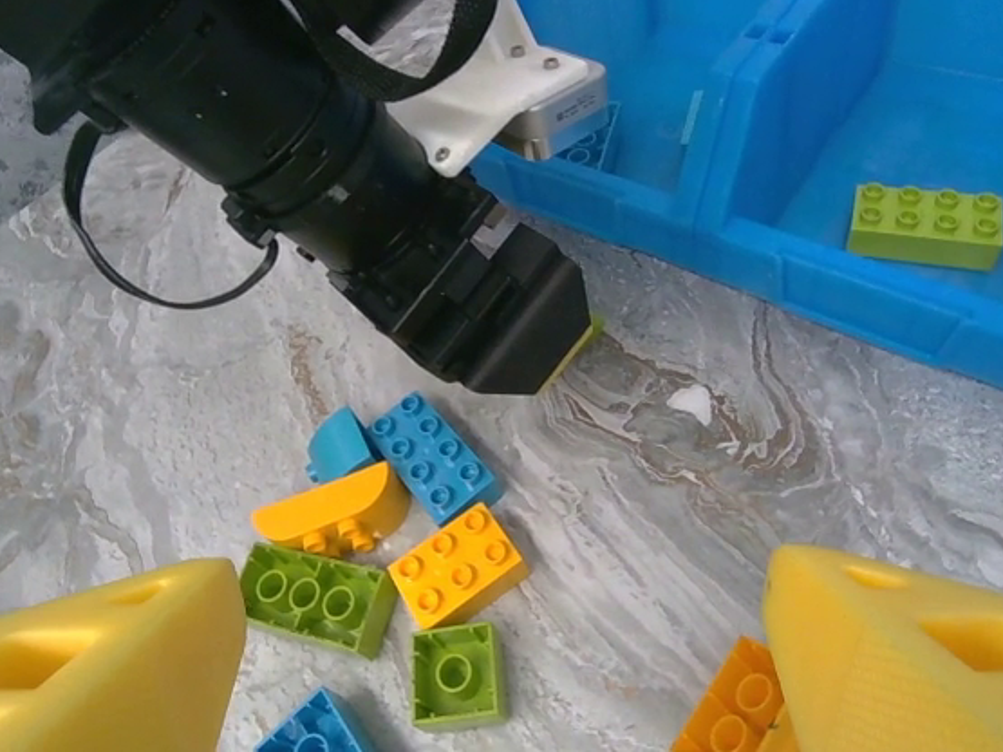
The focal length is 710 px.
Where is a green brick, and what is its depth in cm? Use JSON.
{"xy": [944, 228], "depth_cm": 32.3}
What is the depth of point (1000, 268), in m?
0.330
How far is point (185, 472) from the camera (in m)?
0.364
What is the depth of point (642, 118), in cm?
45.0
